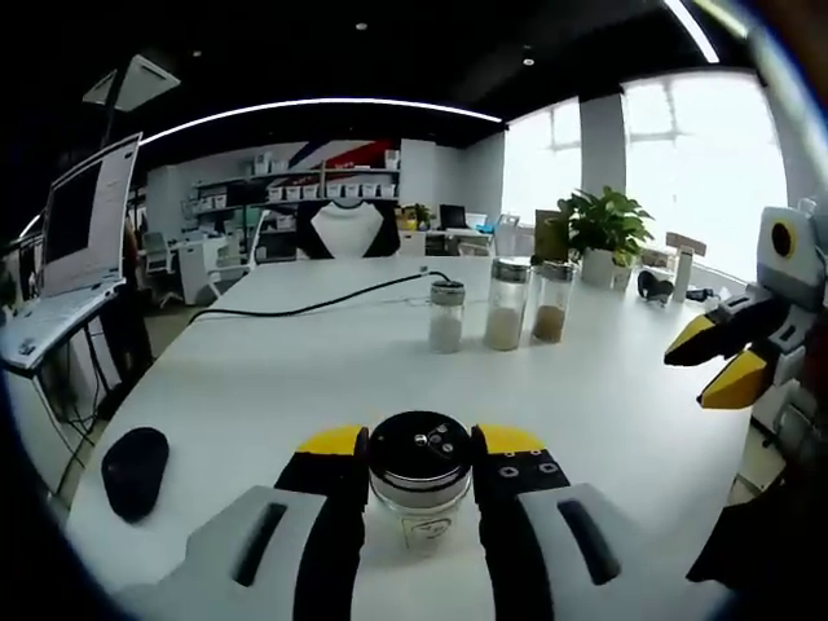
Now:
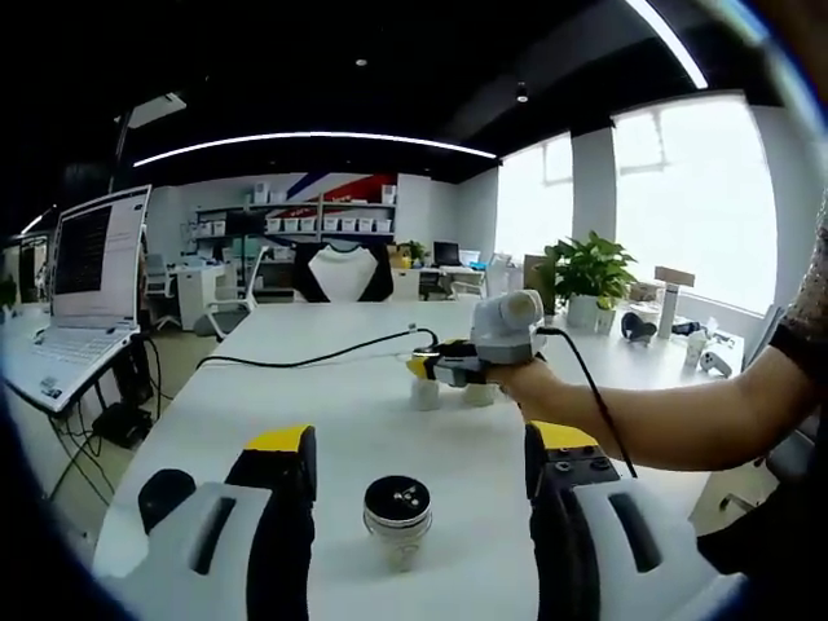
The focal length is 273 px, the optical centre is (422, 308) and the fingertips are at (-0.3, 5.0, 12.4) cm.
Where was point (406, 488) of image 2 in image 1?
[433, 427]
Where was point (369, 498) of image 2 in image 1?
[377, 446]
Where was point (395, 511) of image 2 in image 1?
[417, 464]
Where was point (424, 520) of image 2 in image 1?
[462, 478]
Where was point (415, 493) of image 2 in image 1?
[447, 434]
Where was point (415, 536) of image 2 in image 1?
[449, 504]
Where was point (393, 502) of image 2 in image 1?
[415, 449]
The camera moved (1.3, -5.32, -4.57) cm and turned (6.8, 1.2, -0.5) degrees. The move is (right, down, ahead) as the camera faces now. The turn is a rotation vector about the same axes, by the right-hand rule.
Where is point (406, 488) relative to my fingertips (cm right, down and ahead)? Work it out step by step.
Same point in image 1: (433, 427)
Lens distortion: too large to triangulate
Depth ≈ 15.1 cm
Right of the camera ≈ -1.0 cm
Down from the camera ≈ 11.9 cm
From the fingertips = (right, down, depth) − fingertips = (-1.0, 11.9, 15.1) − (-0.3, 5.0, 12.4) = (-0.7, 6.9, 2.7) cm
If I closed now, would that point be between the fingertips? no
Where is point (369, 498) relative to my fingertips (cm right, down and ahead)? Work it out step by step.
Same point in image 1: (377, 446)
Lens distortion: too large to triangulate
Depth ≈ 13.8 cm
Right of the camera ≈ -3.3 cm
Down from the camera ≈ 12.0 cm
From the fingertips = (right, down, depth) − fingertips = (-3.3, 12.0, 13.8) − (-0.3, 5.0, 12.4) = (-3.0, 7.0, 1.4) cm
If I closed now, would that point be between the fingertips? no
